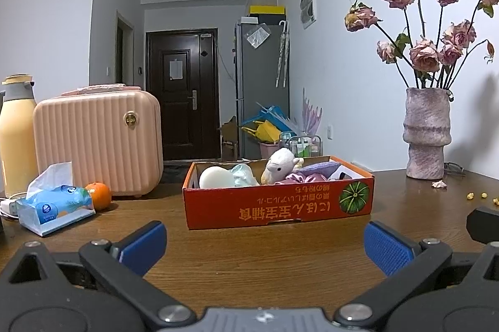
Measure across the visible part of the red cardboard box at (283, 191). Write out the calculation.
Physical span ≈ 32.5 cm
Opposite edges: (183, 196), (373, 187)
Span in the image = √((373 - 183)² + (196 - 187)²) = 190 px
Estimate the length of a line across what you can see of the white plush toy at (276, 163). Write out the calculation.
Physical span ≈ 5.0 cm
Opposite edges: (270, 155), (285, 176)
Span in the image = √((285 - 270)² + (176 - 155)²) = 26 px
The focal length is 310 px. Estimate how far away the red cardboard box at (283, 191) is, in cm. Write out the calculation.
Depth = focal length × physical span / span in the image = 310 × 32.5 / 190 = 53.0 cm
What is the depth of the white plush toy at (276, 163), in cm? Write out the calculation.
Depth = focal length × physical span / span in the image = 310 × 5.0 / 26 = 59.6 cm
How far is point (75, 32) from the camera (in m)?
2.41
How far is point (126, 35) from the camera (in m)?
3.89
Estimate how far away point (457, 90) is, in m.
0.86
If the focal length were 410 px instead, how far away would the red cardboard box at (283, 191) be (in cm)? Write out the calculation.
Depth = focal length × physical span / span in the image = 410 × 32.5 / 190 = 70.1 cm
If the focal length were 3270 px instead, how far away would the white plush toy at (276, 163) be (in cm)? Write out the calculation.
Depth = focal length × physical span / span in the image = 3270 × 5.0 / 26 = 628.8 cm
